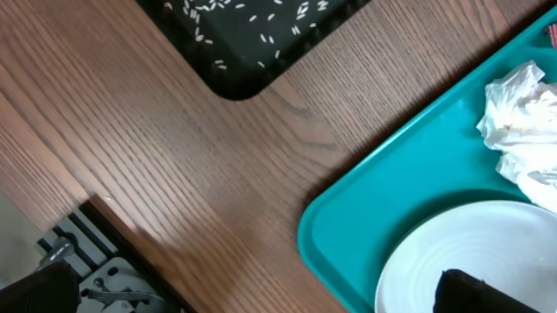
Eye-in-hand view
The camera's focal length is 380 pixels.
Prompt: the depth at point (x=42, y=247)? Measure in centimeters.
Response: 32.3 cm

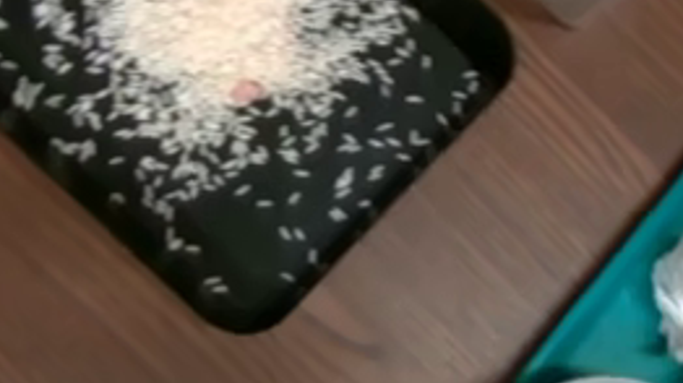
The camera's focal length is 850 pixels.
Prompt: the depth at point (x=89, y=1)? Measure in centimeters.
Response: 41.5 cm

